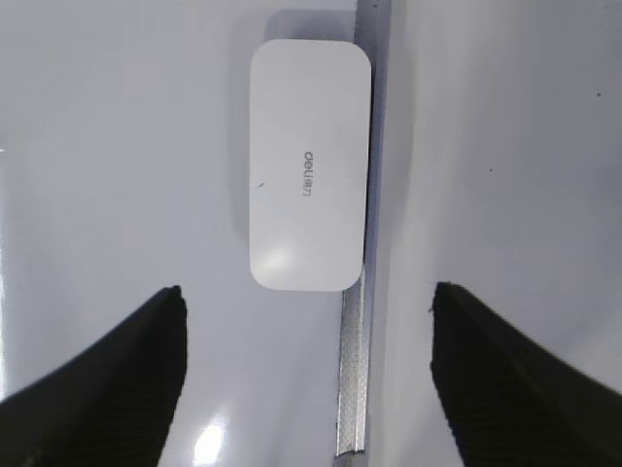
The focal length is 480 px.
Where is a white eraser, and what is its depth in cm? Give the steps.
Location: (309, 85)
Endpoints: (310, 41), (310, 290)
Apparent size = 290 - 41 = 249 px
Physical size: about 13.6 cm
Distance from the camera = focal length * physical size / apparent size = 480 * 13.6 / 249 = 26.2 cm
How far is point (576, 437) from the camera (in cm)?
6.4
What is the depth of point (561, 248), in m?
0.302
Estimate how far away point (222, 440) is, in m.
0.315
